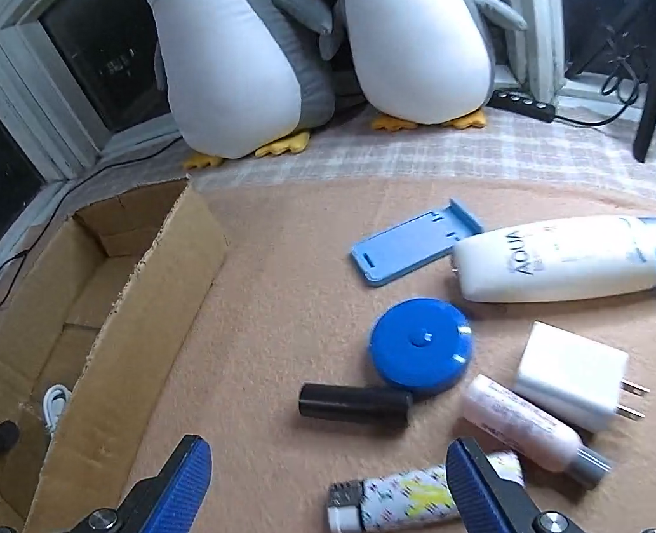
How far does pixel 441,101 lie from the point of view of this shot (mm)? Approximately 303mm.
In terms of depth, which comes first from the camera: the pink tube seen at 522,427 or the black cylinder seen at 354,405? The pink tube.
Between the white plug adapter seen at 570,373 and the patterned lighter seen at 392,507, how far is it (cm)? Approximately 9cm.
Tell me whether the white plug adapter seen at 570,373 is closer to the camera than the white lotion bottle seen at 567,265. Yes.
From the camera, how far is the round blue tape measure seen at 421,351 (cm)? Approximately 17cm.
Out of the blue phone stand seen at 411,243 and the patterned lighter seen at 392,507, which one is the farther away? The blue phone stand.
